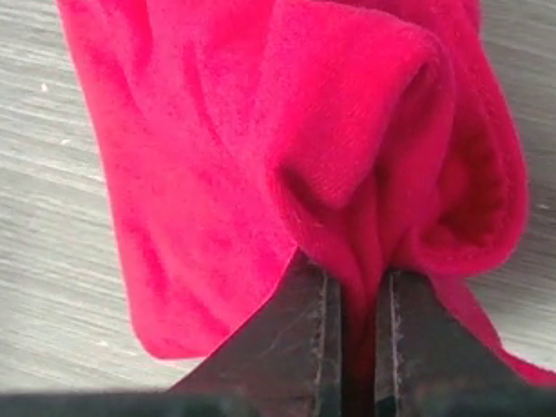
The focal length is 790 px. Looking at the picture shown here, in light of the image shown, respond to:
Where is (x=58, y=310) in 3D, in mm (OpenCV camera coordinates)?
(-100, 47, 385)

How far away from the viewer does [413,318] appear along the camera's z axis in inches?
3.88

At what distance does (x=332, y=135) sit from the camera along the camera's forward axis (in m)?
0.12

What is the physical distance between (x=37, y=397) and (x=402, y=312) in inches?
2.75

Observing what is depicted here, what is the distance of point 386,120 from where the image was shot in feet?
0.38

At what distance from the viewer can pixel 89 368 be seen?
15.37 inches

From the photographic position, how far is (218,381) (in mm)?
81

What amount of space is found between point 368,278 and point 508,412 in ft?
0.27

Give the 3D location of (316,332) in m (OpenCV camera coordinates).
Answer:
(0.005, 0.015, 0.096)

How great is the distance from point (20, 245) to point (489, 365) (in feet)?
1.08

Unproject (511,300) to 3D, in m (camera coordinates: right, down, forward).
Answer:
(0.095, 0.037, 0.312)

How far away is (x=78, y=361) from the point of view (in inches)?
15.39

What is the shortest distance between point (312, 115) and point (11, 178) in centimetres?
28.0

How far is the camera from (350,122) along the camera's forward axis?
11.5cm

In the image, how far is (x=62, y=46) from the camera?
337 mm

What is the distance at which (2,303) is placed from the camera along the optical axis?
0.39m
